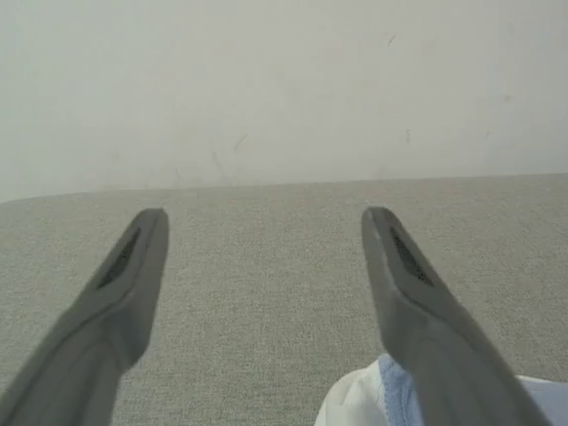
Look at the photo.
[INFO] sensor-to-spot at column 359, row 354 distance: 28.0 cm
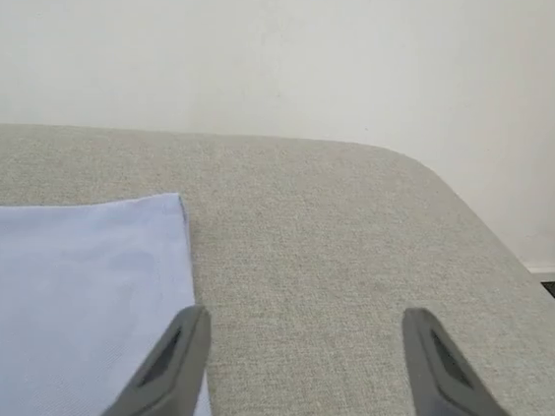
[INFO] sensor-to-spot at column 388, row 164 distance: 45.3 cm
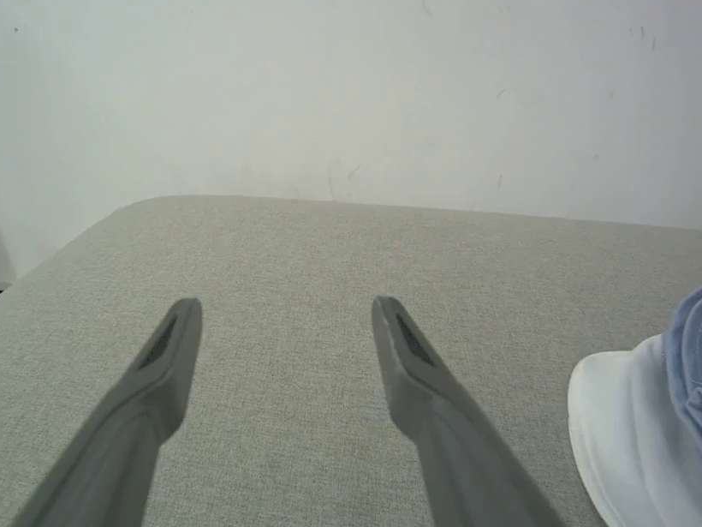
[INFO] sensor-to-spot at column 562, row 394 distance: 26.3 cm
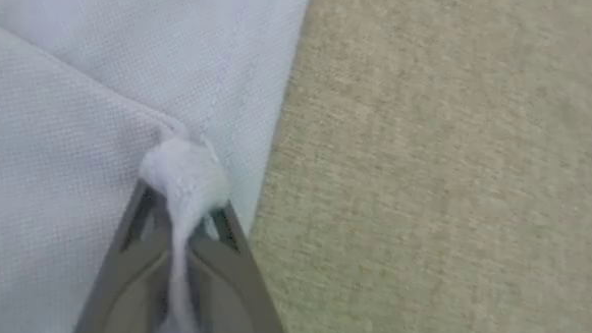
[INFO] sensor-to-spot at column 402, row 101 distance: 14.2 cm
